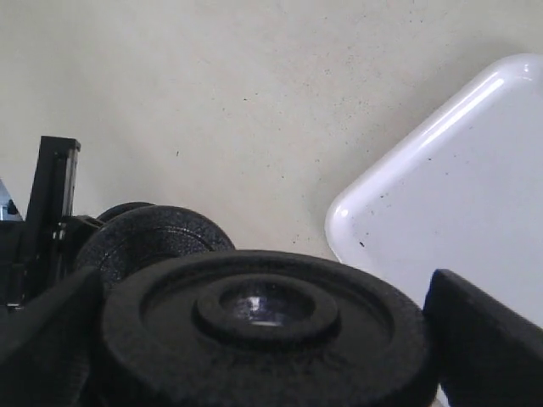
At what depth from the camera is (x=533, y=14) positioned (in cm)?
27.9

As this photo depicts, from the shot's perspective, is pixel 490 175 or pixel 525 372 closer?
pixel 525 372

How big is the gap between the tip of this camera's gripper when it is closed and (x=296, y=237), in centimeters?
23.4

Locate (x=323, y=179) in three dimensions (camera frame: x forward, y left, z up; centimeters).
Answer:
(34.5, -4.4, 0.6)

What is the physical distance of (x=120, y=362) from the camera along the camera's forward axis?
0.075 m

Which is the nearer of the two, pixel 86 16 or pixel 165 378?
pixel 165 378

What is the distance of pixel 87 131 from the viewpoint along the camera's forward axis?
517mm

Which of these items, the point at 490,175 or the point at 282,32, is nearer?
the point at 490,175

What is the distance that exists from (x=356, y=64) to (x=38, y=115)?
1.486ft

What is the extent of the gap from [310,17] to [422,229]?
0.671ft

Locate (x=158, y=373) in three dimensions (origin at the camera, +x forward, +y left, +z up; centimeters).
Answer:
(7.2, 1.9, -3.2)

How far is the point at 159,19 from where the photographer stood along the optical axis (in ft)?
1.539

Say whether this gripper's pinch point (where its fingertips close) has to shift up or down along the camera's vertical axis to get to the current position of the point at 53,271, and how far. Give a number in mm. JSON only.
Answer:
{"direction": "down", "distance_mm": 22}

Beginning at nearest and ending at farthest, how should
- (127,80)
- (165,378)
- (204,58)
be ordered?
(165,378) → (204,58) → (127,80)

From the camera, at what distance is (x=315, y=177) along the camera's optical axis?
349 mm

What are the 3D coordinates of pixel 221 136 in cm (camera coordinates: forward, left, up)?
(40.7, 4.8, 4.9)

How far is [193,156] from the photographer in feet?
1.386

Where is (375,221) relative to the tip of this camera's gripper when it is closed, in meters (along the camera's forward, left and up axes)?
(0.198, -0.080, 0.005)

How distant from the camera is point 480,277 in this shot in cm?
27.8

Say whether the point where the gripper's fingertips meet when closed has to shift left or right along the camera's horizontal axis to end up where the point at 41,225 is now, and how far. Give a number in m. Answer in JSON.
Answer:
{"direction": "left", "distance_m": 0.141}

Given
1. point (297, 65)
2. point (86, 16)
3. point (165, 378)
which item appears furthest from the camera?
point (86, 16)

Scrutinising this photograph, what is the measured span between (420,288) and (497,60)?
16.5cm

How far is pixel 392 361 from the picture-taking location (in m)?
0.081

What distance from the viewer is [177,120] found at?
0.439 m

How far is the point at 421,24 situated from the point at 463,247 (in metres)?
0.167
